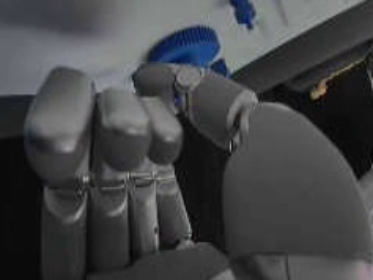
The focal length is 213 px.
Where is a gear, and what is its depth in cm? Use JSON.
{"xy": [188, 48], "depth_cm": 14.2}
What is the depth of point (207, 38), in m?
0.146
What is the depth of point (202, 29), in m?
0.146
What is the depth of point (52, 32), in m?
0.092
